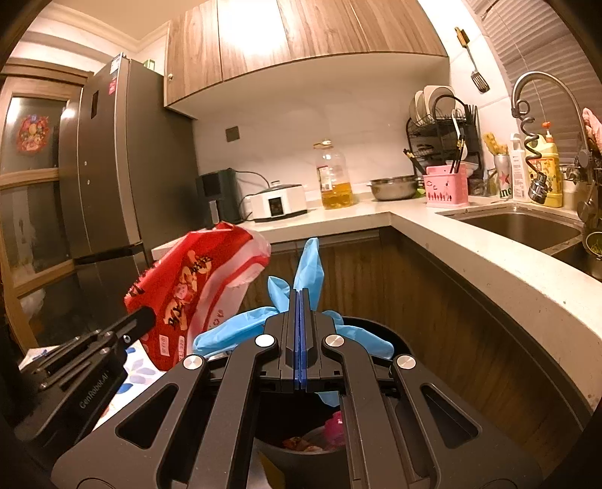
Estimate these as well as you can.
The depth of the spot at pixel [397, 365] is 6.3 cm.
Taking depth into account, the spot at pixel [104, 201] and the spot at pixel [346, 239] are 101.8 cm apart.
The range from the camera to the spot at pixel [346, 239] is 77.4 cm.
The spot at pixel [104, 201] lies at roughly 71.2 cm from the camera.
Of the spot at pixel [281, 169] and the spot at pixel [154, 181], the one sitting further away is the spot at pixel [281, 169].
